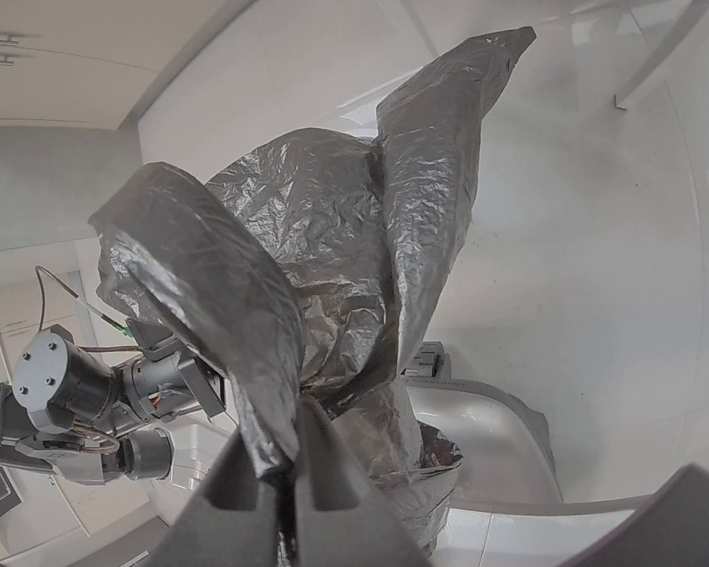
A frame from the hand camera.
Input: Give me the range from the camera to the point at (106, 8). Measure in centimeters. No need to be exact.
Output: Around 33 centimeters
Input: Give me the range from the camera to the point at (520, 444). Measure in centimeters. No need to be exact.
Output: Around 39 centimeters
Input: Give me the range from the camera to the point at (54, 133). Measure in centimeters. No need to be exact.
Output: Around 62 centimeters
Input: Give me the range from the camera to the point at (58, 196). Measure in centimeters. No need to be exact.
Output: Around 66 centimeters
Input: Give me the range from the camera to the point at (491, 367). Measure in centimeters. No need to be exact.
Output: Around 61 centimeters
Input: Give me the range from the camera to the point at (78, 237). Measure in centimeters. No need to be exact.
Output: Around 74 centimeters
